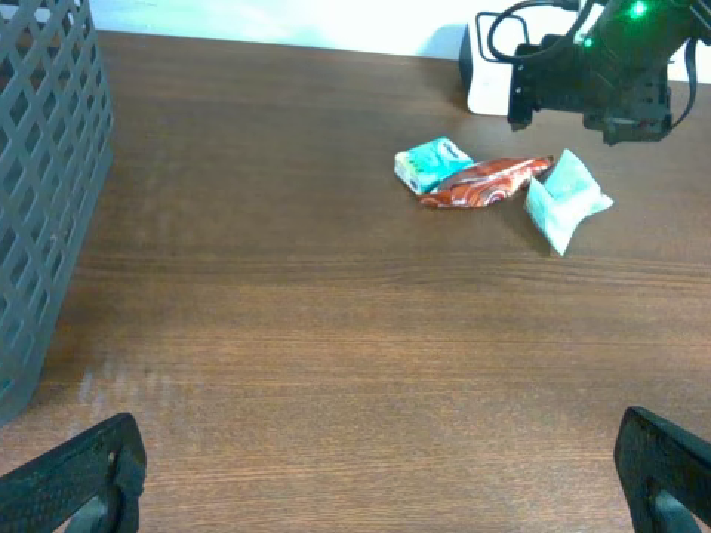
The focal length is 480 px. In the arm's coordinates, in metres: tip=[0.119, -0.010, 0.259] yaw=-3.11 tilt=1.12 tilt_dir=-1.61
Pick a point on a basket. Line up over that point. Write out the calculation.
Basket: at (8, 91)
Where the gripper would land: below the picture
Gap right in the picture: about -0.208 m
Gap up in the picture: about 0.218 m
Picture right, in the arm's axes = (cos(yaw), sin(yaw)) = (cos(-3.11), sin(-3.11)) = (-1.000, -0.032)
Picture up, in the arm's axes = (-sin(yaw), cos(yaw)) = (0.032, -1.000)
Move = gap right * picture right + gap up * picture up = -0.208 * (-1.000, -0.032) + 0.218 * (0.032, -1.000) = (0.215, -0.211) m
New position = tip + move = (0.119, -0.010) + (0.215, -0.211) = (0.334, -0.221) m
Distance to move = sqrt(0.215^2 + (-0.211)^2) = 0.301 m
Lined up before the move (within 0.02 m)? 0.301 >= 0.02, so no
